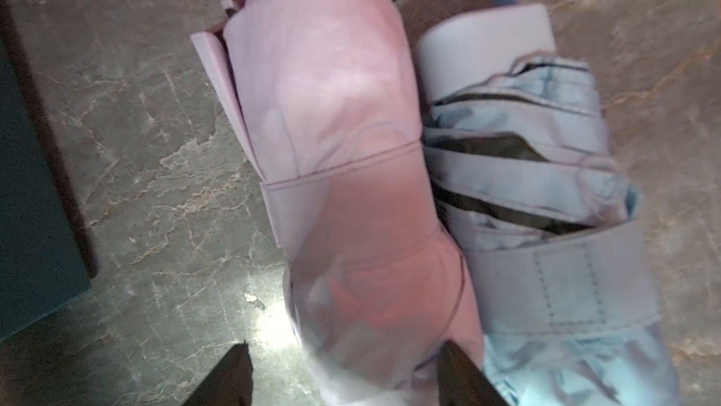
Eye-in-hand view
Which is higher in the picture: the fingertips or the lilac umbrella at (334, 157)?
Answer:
The lilac umbrella at (334, 157).
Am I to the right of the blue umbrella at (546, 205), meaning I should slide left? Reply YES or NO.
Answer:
NO.
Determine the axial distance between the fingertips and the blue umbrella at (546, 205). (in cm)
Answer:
Roughly 2.3 centimetres.
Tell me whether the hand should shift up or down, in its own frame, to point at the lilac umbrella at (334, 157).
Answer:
Up.
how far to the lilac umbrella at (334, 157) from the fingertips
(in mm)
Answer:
Roughly 59 millimetres.
